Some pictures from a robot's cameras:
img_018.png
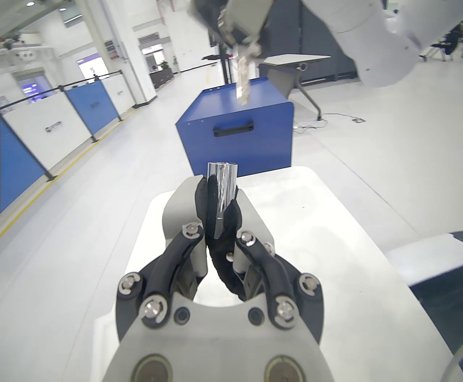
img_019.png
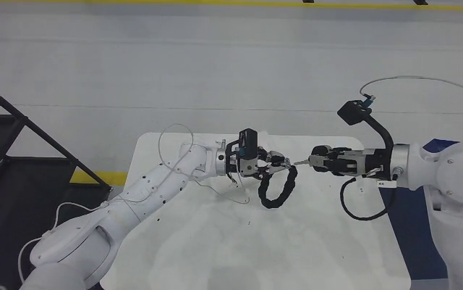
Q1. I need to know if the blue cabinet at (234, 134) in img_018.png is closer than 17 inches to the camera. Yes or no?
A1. no

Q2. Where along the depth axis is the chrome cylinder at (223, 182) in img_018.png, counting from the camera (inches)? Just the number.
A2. 4.4

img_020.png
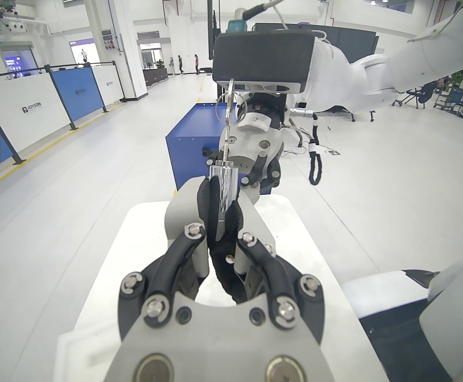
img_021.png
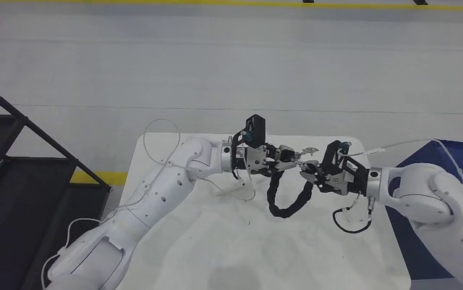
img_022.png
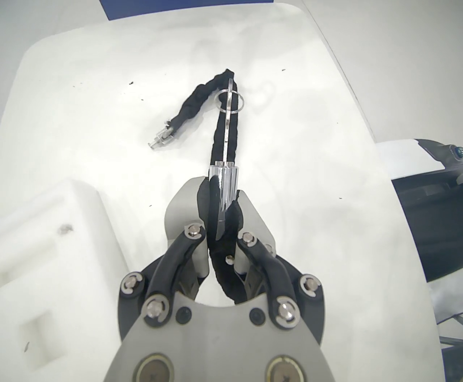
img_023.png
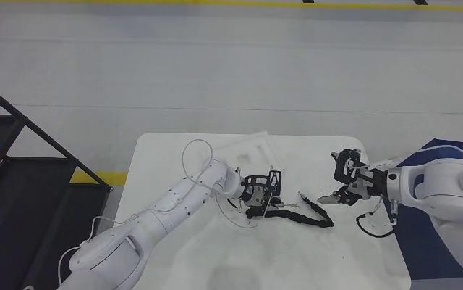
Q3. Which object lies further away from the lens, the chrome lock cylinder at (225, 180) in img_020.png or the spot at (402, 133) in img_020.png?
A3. spot at (402, 133) in img_020.png

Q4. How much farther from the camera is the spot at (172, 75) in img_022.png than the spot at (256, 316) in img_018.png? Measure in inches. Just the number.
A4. 9.0

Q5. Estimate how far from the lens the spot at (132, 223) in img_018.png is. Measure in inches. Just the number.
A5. 59.7

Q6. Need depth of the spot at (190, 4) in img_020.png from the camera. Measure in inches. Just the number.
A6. 186.2

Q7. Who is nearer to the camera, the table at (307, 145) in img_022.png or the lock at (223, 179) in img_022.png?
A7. lock

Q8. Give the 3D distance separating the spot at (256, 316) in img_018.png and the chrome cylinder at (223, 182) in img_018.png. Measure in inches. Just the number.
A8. 2.8

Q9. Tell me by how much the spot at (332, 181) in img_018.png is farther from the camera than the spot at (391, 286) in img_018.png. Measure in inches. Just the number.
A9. 45.5

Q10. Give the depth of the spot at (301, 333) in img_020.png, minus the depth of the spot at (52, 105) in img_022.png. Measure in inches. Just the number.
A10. -8.7

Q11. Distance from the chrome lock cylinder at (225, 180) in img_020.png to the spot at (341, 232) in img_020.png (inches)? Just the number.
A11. 61.5

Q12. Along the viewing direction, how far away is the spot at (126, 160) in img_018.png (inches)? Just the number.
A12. 100.1

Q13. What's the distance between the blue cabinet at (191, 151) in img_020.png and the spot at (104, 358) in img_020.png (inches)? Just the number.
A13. 23.3

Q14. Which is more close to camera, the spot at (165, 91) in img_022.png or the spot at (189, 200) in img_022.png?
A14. spot at (189, 200) in img_022.png

